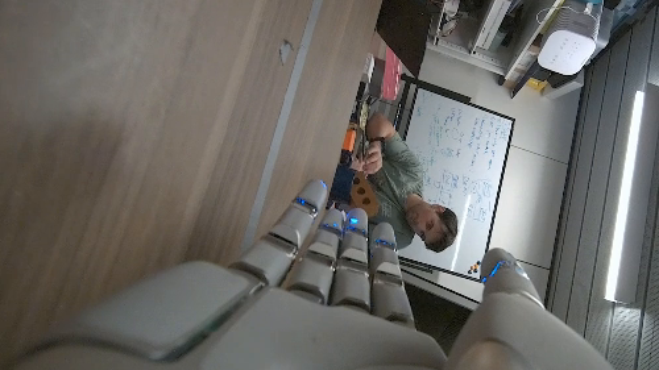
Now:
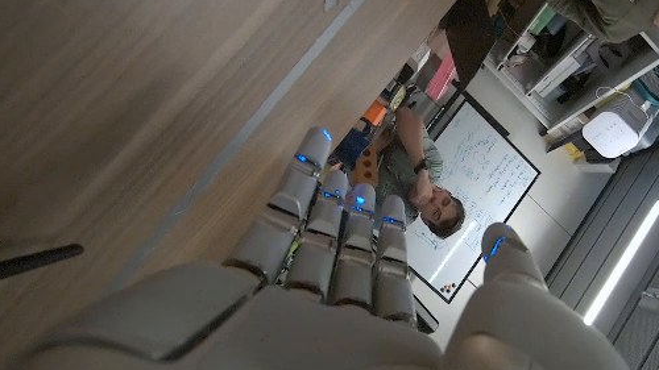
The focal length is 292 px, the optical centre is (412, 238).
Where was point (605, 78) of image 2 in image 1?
[539, 2]
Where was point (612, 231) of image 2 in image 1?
[604, 140]
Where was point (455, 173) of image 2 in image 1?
[436, 159]
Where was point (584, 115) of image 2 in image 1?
[533, 46]
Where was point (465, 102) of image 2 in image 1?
[418, 88]
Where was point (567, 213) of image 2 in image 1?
[555, 145]
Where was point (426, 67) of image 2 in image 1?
[374, 74]
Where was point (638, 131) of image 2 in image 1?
[591, 35]
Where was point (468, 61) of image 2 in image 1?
[410, 50]
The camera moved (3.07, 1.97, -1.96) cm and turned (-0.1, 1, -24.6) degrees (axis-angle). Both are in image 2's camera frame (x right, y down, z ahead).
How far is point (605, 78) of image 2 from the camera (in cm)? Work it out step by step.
In image 1: (539, 2)
Lens distortion: small, but non-square pixels can throw off triangulation
Depth by eye: about 179.3 cm
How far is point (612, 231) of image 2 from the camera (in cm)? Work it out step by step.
In image 1: (604, 140)
Lens distortion: small, but non-square pixels can throw off triangulation
Depth by eye: about 219.1 cm
